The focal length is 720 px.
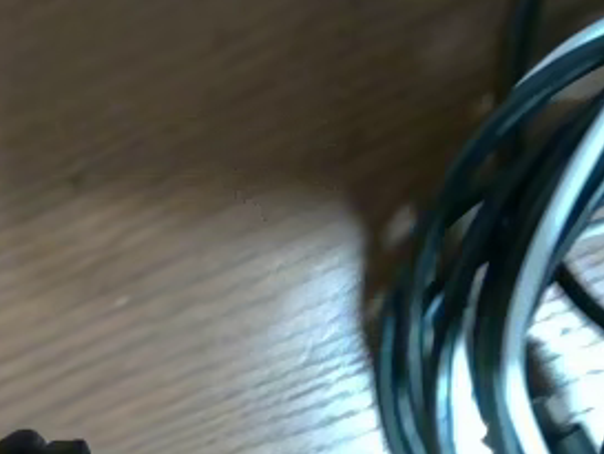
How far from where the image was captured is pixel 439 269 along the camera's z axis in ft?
0.437

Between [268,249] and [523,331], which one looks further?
[268,249]

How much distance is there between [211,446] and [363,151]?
0.070 metres

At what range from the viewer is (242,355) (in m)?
0.148

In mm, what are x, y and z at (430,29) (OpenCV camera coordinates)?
(24, -37, 132)

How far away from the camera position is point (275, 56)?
135mm

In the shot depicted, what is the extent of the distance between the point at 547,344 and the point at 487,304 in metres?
0.029

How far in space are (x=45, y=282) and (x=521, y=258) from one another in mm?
92

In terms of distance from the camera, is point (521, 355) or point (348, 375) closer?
point (521, 355)

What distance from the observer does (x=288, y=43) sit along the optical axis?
13.4 centimetres

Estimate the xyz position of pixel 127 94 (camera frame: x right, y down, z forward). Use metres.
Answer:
(-0.033, -0.025, 0.138)

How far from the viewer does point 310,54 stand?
0.135 meters

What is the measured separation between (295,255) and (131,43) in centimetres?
5.1

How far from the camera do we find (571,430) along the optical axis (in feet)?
0.482

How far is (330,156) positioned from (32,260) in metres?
0.063

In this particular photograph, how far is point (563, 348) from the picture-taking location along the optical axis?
0.144 metres

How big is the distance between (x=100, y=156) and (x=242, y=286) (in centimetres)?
3.7

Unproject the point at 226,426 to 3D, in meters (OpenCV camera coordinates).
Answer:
(-0.015, 0.042, 0.152)

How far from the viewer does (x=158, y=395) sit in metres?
0.151

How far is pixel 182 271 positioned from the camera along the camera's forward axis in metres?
0.145
